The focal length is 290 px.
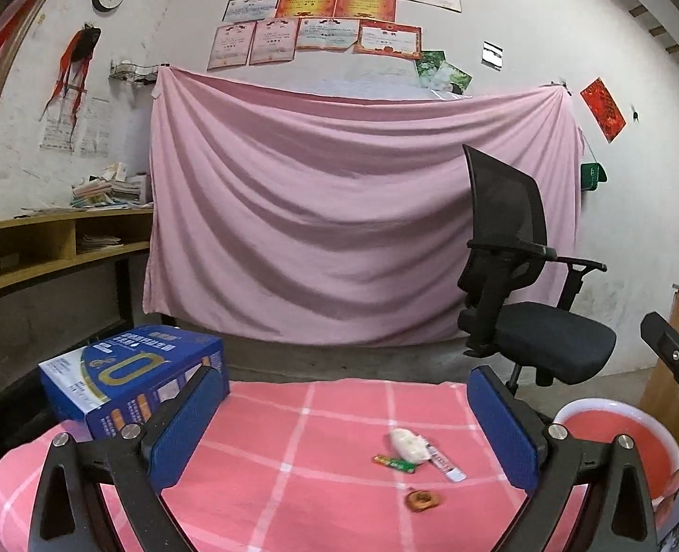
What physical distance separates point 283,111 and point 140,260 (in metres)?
0.935

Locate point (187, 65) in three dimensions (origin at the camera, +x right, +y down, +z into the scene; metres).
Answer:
(-0.721, -1.005, 0.970)

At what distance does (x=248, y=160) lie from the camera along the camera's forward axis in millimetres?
992

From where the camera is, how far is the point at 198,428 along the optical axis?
7.9cm

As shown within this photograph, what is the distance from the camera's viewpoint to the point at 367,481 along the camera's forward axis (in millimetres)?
214

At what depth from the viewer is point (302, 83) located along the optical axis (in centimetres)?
99.6

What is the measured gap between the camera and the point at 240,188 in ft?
3.283

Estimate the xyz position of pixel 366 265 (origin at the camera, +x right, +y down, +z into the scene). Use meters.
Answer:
(0.097, -0.038, 1.062)

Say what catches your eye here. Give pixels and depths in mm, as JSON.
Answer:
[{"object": "blue box", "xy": [134, 378], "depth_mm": 194}, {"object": "green wrapper", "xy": [395, 464], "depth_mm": 239}, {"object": "pink checked tablecloth", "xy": [292, 502], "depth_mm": 180}, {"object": "small white tube", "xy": [445, 462], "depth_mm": 241}, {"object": "brown scrap", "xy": [422, 500], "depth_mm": 185}, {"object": "white crumpled wad", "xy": [407, 444], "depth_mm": 262}]

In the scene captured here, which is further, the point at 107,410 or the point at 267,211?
the point at 267,211

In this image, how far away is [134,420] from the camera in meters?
0.174

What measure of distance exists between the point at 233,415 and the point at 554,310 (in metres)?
1.009

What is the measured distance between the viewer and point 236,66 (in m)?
0.978

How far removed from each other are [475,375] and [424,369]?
1214 mm

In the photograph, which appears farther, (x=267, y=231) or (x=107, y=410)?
(x=267, y=231)

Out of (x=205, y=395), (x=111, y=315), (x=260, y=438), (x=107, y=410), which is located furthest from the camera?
(x=111, y=315)

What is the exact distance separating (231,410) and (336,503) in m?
0.165

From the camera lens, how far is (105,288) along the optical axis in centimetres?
105.4
